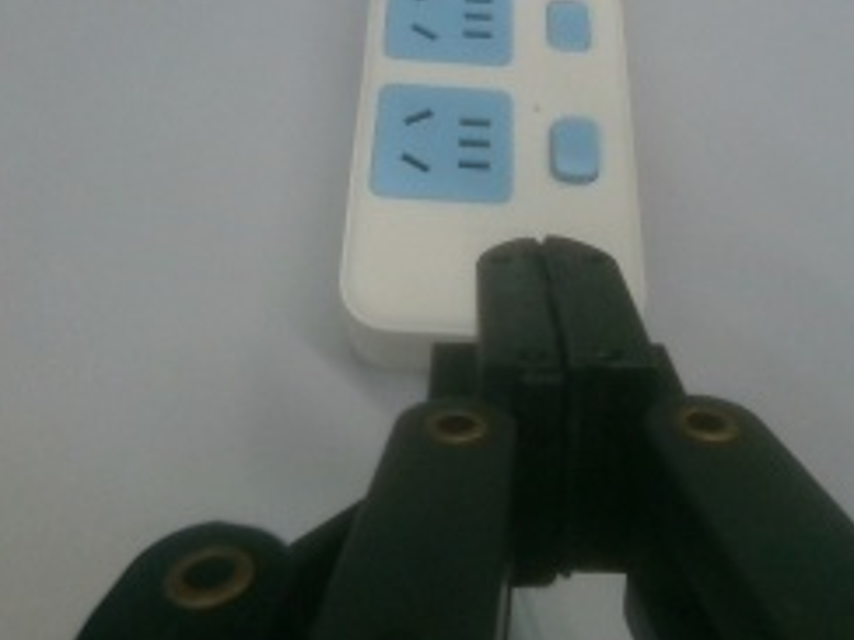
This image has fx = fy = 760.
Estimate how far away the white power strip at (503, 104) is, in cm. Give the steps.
Actual span ~ 7.1 cm
Opposite edges: (358, 104), (628, 104)
Apparent span = 628 - 358 = 270 px
Depth = focal length * actual span / apparent span = 760 * 7.1 / 270 = 20.0 cm
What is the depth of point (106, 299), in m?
0.196
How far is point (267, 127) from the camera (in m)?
0.224
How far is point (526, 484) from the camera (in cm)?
8.0
